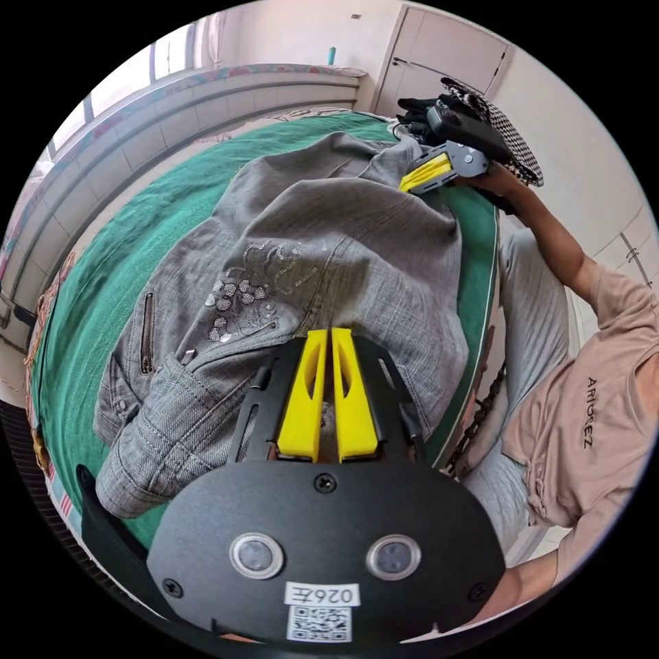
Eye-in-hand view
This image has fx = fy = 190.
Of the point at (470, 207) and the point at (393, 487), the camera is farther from the point at (470, 207).
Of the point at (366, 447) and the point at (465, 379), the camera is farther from the point at (465, 379).
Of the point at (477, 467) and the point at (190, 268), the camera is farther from the point at (477, 467).
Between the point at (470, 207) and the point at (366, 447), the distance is 25.9 inches.
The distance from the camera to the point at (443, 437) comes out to 8.2 inches.
